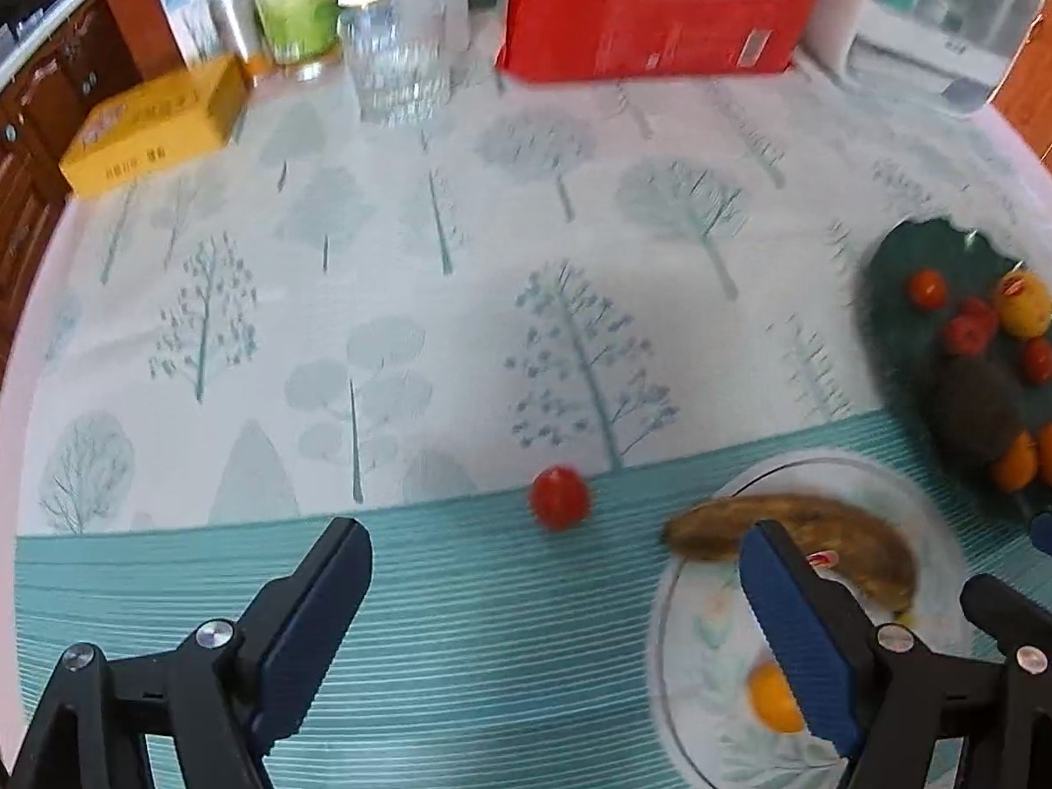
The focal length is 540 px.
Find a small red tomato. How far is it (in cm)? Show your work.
Pixel: (559, 498)
Edges: (548, 467), (569, 528)
Span in pixels = sqrt((569 - 548)^2 + (528 - 467)^2) = 65 px
True span ≈ 2.9 cm
Distance from the camera = focal length * true span / span in pixels = 540 * 2.9 / 65 = 24.1 cm
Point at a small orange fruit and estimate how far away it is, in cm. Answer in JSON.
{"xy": [773, 695], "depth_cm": 18.8}
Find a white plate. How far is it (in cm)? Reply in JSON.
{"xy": [690, 743], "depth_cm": 20.0}
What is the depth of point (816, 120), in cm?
40.2
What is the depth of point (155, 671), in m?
0.060
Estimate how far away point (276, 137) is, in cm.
36.9
